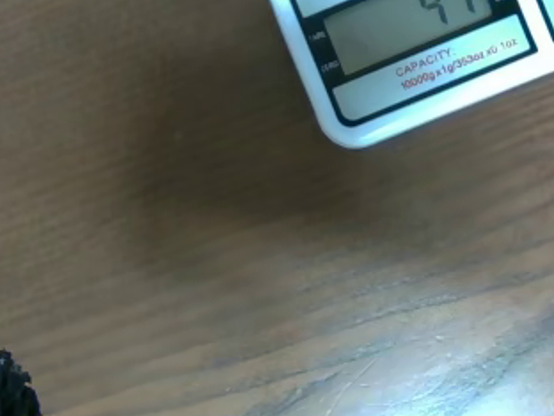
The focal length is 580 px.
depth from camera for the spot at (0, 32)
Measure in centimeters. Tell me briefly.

The camera is separated from the spot at (0, 32) by 21.3 cm.

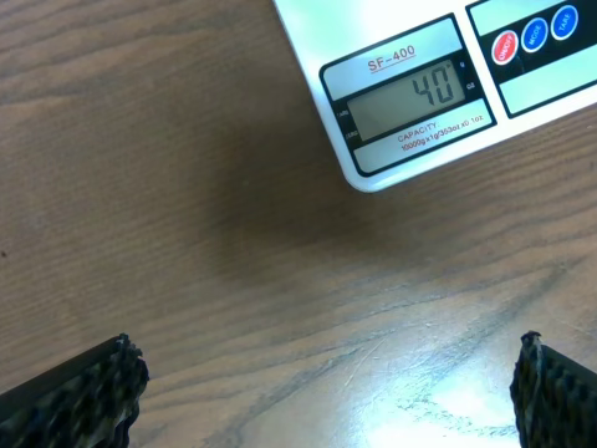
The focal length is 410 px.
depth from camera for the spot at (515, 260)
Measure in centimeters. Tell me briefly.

The camera is separated from the spot at (515, 260) by 18.5 cm.

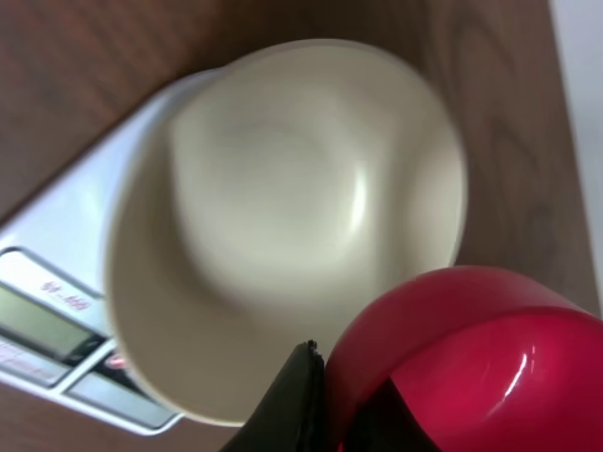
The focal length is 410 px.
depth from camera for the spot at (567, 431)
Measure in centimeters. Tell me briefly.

The camera is separated from the spot at (567, 431) by 10.7 cm.

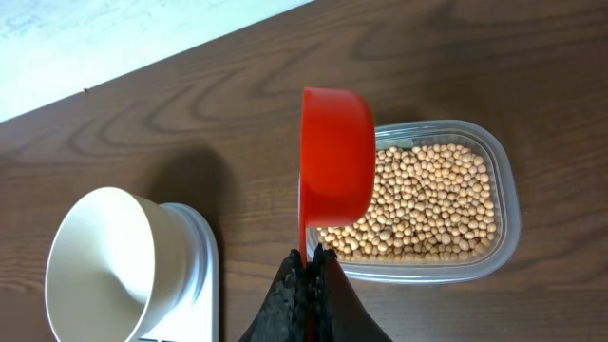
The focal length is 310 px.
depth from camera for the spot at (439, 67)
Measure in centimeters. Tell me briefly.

The camera is separated from the spot at (439, 67) by 31.5 cm.

